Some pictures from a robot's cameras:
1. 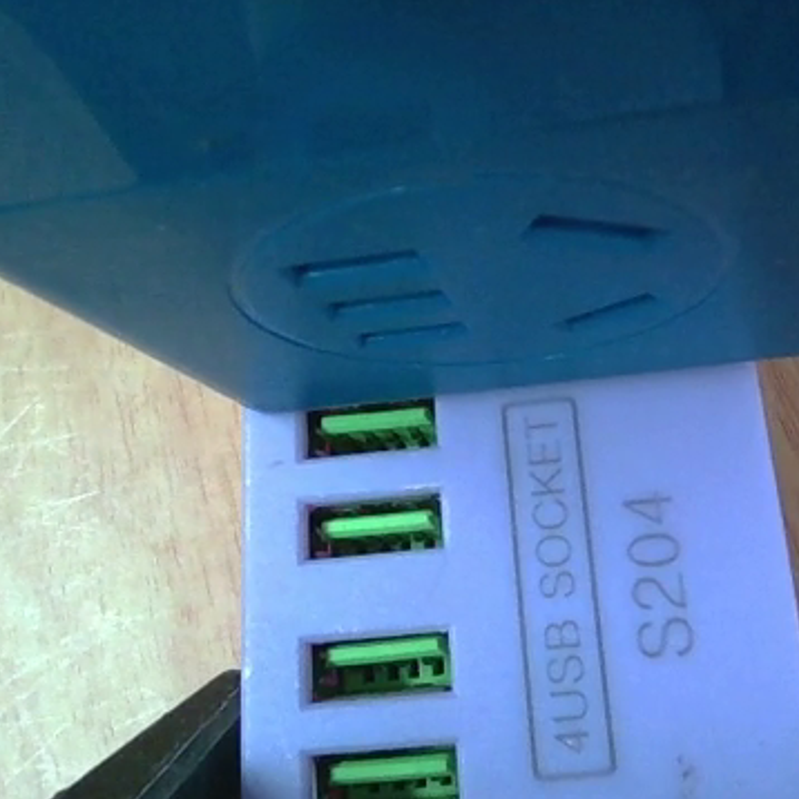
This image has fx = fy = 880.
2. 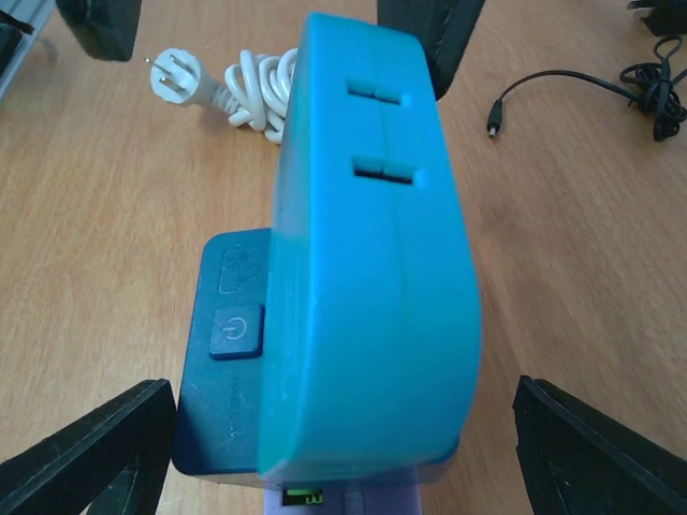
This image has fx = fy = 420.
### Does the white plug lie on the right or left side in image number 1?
Right.

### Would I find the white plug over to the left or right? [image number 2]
Left.

